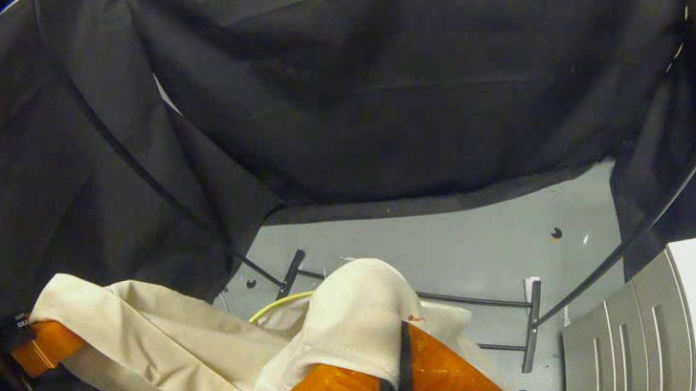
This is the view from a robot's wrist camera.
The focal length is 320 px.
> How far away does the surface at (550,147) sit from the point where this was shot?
90.0 centimeters
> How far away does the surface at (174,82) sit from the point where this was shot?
85.9 centimeters
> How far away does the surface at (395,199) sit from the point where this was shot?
119.5 centimeters
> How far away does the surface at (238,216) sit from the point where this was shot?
119.0 centimeters
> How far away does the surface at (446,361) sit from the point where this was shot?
9.9 centimeters
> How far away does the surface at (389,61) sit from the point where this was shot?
76.3 centimeters
